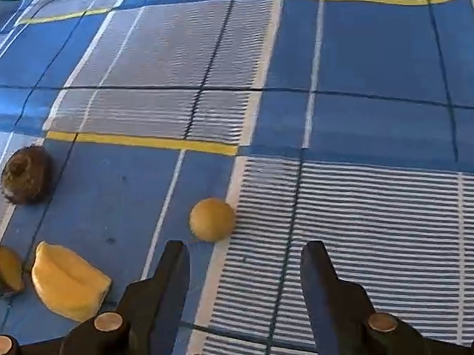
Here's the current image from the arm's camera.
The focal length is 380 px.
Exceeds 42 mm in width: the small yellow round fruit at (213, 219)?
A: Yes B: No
B
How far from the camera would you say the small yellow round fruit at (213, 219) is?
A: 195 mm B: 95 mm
A
